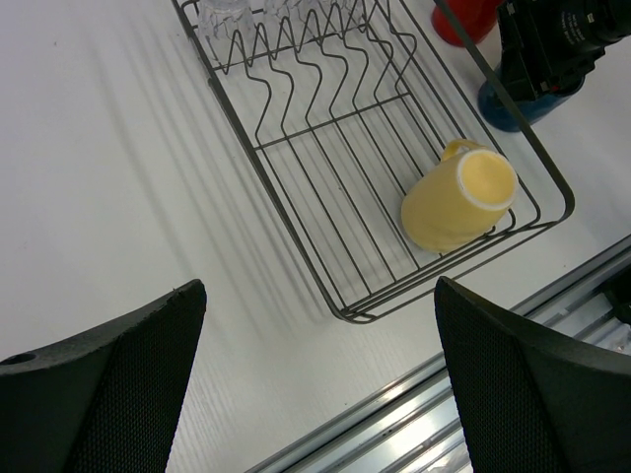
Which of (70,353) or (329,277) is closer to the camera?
(70,353)

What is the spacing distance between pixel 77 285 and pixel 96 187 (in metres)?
0.100

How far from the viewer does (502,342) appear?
3.62 inches

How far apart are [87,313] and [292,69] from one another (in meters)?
0.348

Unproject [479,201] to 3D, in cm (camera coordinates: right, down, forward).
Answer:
(12.8, -3.0, 31.2)

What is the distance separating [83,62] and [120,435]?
46.9cm

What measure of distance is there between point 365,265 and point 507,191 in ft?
0.518

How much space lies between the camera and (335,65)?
18.87 inches

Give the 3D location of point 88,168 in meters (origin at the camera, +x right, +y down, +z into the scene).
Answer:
(-0.239, -0.071, 0.392)

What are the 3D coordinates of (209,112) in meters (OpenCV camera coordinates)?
(-0.126, -0.141, 0.433)

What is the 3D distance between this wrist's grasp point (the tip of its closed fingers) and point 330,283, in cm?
25.2

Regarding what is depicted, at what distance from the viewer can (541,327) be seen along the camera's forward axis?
0.312 feet

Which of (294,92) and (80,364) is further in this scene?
(294,92)

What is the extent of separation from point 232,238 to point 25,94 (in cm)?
27.0

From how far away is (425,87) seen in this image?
0.495 meters

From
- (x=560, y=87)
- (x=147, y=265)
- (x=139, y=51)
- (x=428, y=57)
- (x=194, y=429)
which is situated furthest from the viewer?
(x=428, y=57)

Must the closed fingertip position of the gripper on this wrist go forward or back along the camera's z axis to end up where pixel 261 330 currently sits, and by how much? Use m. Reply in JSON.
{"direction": "forward", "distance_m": 0.228}

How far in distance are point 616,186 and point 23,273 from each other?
691 mm

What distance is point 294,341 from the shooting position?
0.379 metres

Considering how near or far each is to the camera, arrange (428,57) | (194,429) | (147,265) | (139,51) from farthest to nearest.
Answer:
(428,57)
(139,51)
(147,265)
(194,429)

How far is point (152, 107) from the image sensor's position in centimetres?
42.3

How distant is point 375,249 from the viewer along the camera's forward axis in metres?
0.419

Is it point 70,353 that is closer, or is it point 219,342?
point 70,353

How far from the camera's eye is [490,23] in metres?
0.491

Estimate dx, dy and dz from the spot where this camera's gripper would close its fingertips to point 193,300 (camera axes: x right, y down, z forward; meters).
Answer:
(-0.043, 0.003, -0.013)

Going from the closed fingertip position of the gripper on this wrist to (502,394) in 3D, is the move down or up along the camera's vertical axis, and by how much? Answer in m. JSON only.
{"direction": "down", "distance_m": 0.019}

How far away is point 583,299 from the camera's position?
44.8 cm
